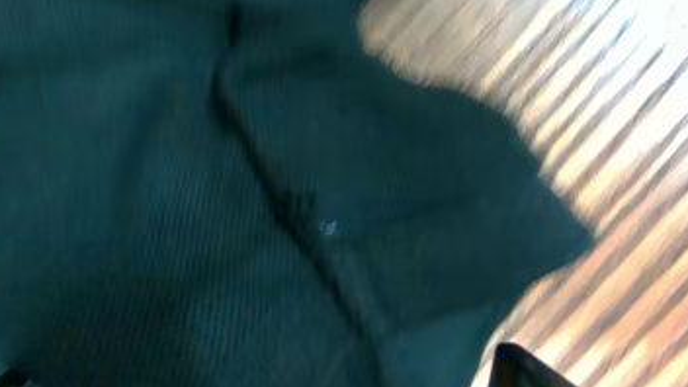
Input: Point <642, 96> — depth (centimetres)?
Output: 13.1 cm, roughly.
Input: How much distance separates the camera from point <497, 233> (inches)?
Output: Close to 4.8 in.
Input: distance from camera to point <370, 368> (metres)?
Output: Estimated at 0.117 m.
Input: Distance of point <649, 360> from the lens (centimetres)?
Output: Somewhere near 14.5 cm.
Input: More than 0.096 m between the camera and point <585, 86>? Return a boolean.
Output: True
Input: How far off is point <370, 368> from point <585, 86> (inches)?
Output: Around 2.7 in.
